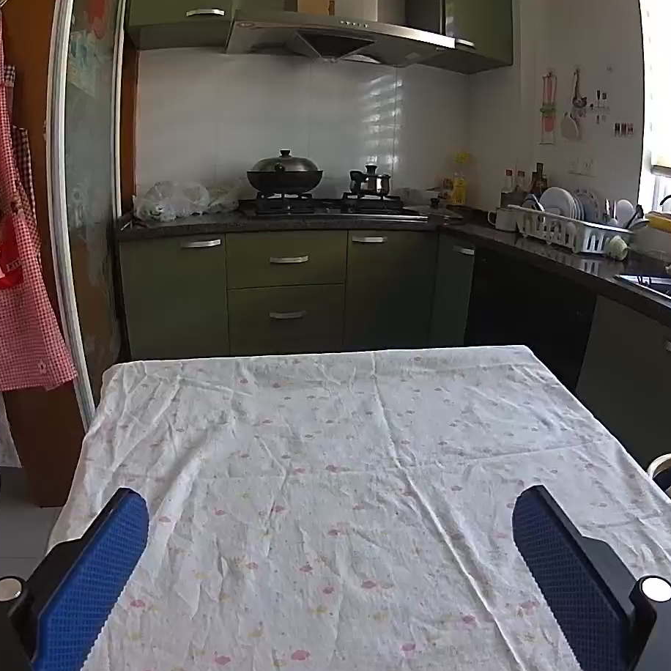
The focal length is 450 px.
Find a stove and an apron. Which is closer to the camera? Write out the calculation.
Stove: pixel (265, 206), depth ≈ 182.3 cm
Apron: pixel (5, 329), depth ≈ 90.3 cm
Compare the depths: 90.3 < 182.3
Closer: apron
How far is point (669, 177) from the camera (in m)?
1.208
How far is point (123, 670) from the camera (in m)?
0.223
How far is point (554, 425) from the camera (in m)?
0.509
